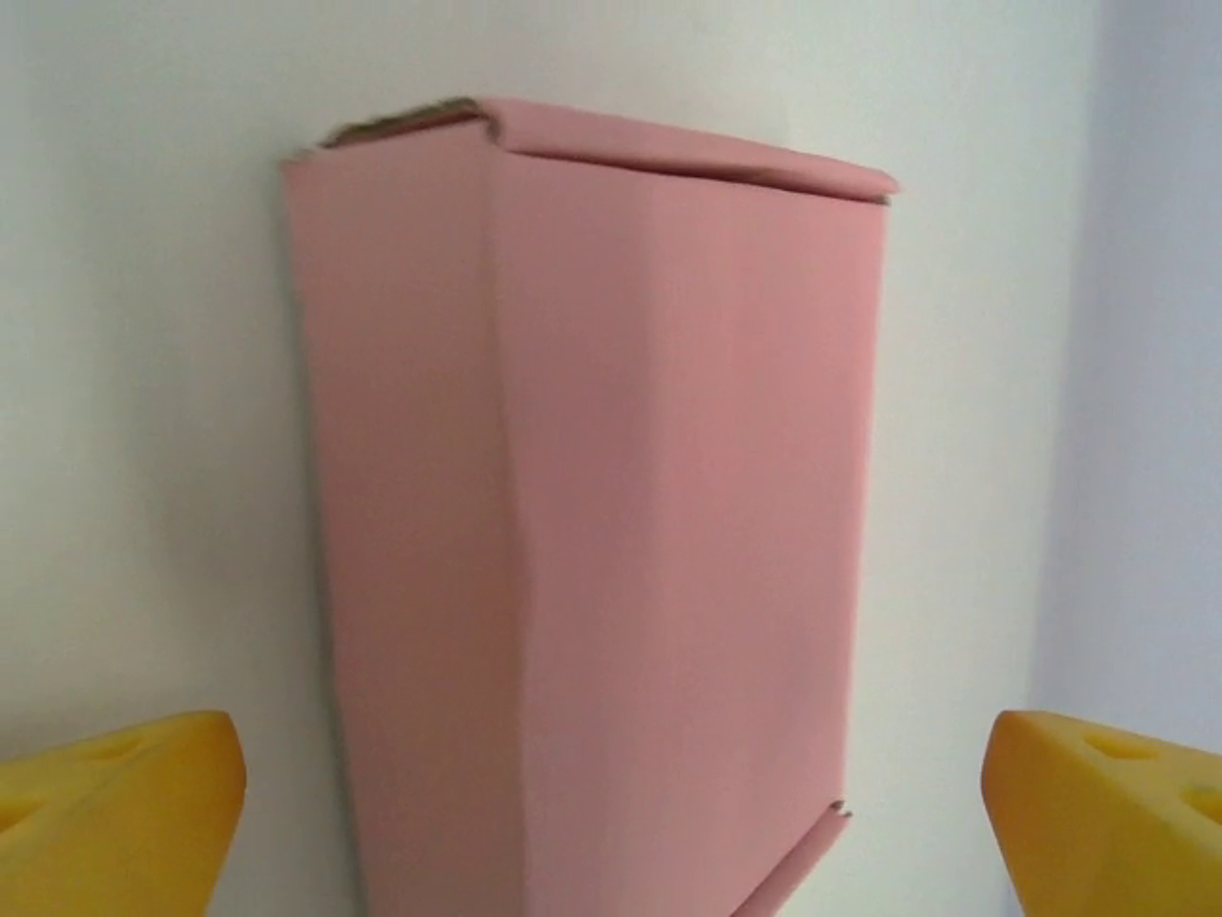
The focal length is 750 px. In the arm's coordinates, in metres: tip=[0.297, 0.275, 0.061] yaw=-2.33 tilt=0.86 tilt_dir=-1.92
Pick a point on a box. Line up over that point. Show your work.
Box: at (592, 516)
Spot straight below the gripper: (575, 717)
Gap right in the picture ≈ 0.002 m
Gap up in the picture ≈ 0.027 m
Picture right, in the arm's axes = (cos(yaw), sin(yaw)) = (cos(-2.33), sin(-2.33)) = (-0.688, -0.725)
Picture up, in the arm's axes = (-sin(yaw), cos(yaw)) = (0.725, -0.688)
Move = gap right · picture right + gap up · picture up = 0.002 · (-0.688, -0.725) + 0.027 · (0.725, -0.688) = (0.018, -0.020) m
Target = tip + move = (0.297, 0.275) + (0.018, -0.020) = (0.315, 0.255) m
Distance to move = √(0.018² + (-0.020)²) = 0.027 m
Already lined up (within 0.02 m)? 0.027 ≥ 0.02, so no
